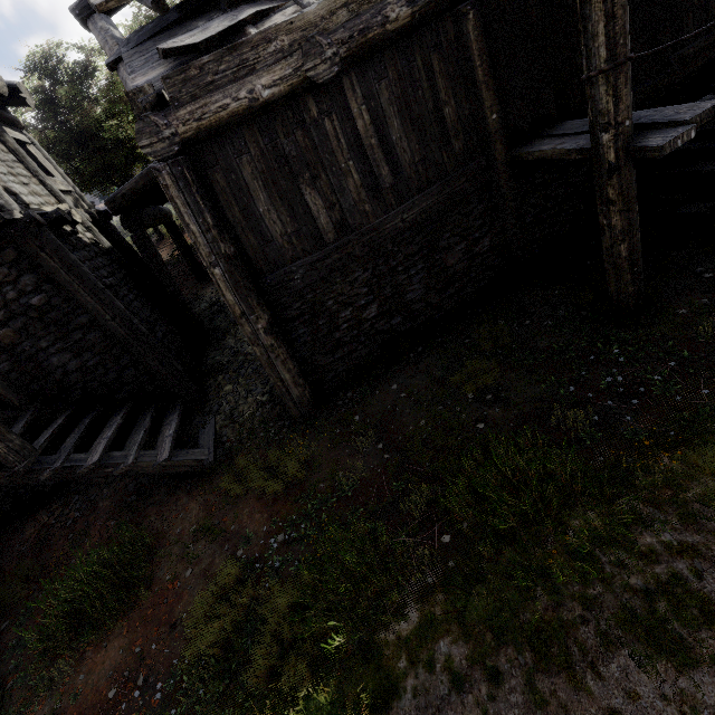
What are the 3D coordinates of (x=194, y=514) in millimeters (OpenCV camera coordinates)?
(-2836, 2739, 6238)

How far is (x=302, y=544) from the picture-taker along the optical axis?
4742 mm

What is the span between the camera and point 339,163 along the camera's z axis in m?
5.60

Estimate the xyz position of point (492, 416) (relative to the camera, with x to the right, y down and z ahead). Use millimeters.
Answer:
(1908, 831, 5066)

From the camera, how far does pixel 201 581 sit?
16.6ft

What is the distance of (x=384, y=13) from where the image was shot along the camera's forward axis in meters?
4.96

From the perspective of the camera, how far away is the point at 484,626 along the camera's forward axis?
3.15 meters

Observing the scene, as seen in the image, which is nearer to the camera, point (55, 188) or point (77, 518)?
point (77, 518)

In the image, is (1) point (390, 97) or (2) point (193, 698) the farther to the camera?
(1) point (390, 97)

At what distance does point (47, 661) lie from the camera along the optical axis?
507 centimetres

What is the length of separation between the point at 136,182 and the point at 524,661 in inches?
441

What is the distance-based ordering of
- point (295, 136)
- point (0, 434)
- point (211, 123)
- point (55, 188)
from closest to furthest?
point (211, 123)
point (295, 136)
point (0, 434)
point (55, 188)

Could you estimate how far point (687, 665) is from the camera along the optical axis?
8.07ft

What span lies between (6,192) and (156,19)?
4151 mm

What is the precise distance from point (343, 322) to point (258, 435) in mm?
2789

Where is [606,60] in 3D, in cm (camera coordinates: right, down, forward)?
(274, -327, 394)

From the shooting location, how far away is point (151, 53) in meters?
5.50

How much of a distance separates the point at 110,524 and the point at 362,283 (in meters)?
6.75

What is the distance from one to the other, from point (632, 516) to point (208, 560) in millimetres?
5371

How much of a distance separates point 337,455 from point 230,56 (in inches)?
232

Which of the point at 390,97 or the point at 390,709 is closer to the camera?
the point at 390,709

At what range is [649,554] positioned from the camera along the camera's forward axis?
3000 mm

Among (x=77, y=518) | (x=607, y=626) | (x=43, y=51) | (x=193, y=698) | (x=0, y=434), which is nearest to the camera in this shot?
(x=607, y=626)
